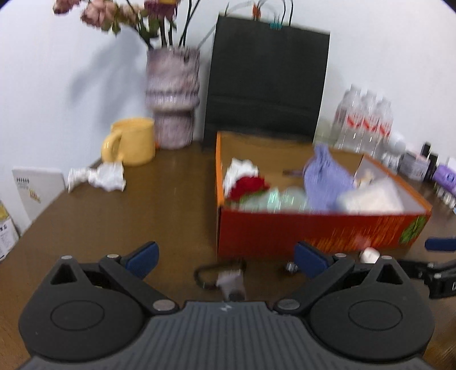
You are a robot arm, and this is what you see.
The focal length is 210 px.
- Someone faces the lens and wants the red rose near (x=247, y=185). Starting from the lilac drawstring pouch, which way should they reach, their left or right?
- Right
- If the box drawn around the yellow mug is expanded until it covers the red rose near (x=247, y=185) too, which vertical edge of the box stays where it was, the right or left one?
- Left
- Moving a pointer rightward across the image, is the lilac drawstring pouch reached after the yellow mug?
- Yes
- If told to leave out the wider object, which of the red rose near (x=247, y=185) or the yellow mug would you keep?
- The red rose
- Is the arm less likely to bump nearby things while moving the yellow mug than while moving the red rose near (x=247, y=185)?
- No
